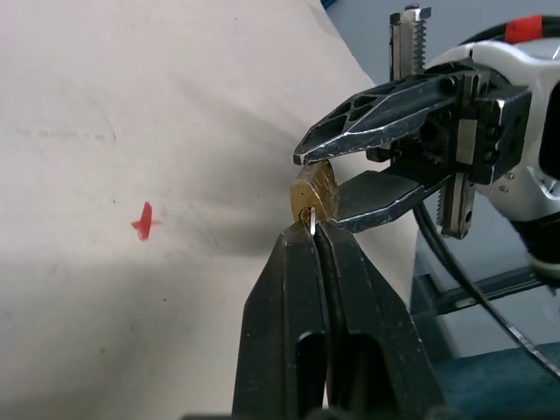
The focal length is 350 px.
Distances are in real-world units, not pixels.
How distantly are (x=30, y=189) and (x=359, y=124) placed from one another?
10.9 centimetres

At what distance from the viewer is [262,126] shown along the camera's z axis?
24.8 cm

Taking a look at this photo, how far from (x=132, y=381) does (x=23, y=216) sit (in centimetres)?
6.2

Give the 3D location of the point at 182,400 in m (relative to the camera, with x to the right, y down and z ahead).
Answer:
(-0.033, 0.065, 0.116)

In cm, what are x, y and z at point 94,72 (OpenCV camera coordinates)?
(-8.3, -6.2, 15.2)

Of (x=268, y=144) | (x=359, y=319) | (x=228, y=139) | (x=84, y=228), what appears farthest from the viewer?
(x=268, y=144)

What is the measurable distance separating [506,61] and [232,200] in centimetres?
14.1

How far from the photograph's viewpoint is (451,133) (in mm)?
141

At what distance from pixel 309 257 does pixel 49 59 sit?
13.7 centimetres

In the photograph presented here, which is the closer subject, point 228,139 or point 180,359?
point 180,359

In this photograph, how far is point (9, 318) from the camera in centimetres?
9.1

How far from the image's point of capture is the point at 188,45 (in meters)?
0.22

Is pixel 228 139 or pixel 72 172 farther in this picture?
pixel 228 139

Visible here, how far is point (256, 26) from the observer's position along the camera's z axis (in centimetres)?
33.1

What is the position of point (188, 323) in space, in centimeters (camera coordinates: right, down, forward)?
(-3.5, 4.4, 13.2)

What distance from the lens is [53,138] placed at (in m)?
0.12

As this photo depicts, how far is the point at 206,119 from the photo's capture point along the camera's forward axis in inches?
7.86

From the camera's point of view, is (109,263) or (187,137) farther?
(187,137)

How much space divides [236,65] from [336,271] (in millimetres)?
231

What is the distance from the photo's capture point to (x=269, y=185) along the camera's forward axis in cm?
22.0

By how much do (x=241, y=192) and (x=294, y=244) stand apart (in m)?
0.12

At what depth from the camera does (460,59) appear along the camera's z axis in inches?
6.00

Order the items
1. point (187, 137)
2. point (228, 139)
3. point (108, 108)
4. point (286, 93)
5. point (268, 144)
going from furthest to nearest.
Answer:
point (286, 93) → point (268, 144) → point (228, 139) → point (187, 137) → point (108, 108)
